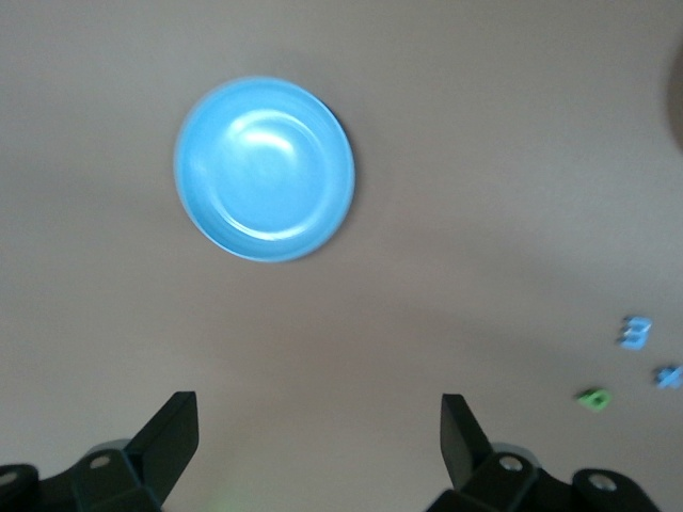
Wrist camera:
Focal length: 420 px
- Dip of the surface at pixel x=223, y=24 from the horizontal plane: 0°
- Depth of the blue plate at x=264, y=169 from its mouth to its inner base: 1 inch
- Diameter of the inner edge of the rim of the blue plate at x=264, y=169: 8 inches
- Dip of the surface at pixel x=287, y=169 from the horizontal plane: 0°
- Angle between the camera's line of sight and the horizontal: 77°
